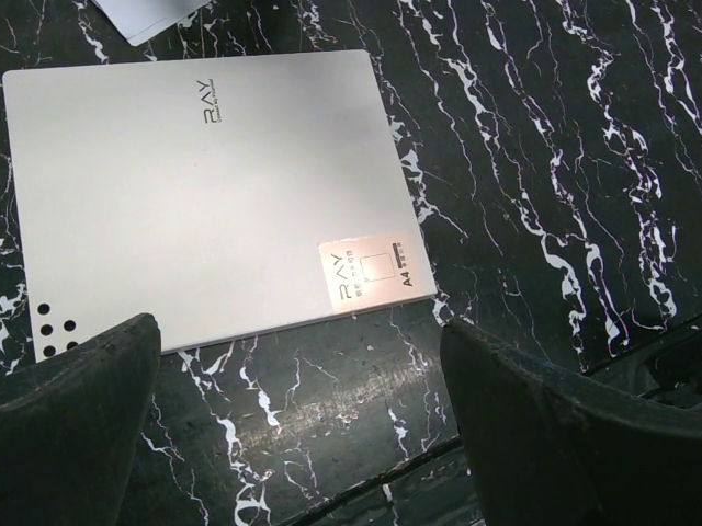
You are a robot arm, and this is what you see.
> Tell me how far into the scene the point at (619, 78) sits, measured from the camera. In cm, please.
54.8
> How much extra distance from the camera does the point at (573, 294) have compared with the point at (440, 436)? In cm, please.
7.0
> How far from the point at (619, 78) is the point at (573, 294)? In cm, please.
25.7
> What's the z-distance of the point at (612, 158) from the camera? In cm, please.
52.4
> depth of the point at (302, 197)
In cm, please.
40.0
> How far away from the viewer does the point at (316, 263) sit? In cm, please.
39.0
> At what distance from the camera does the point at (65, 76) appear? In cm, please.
35.2
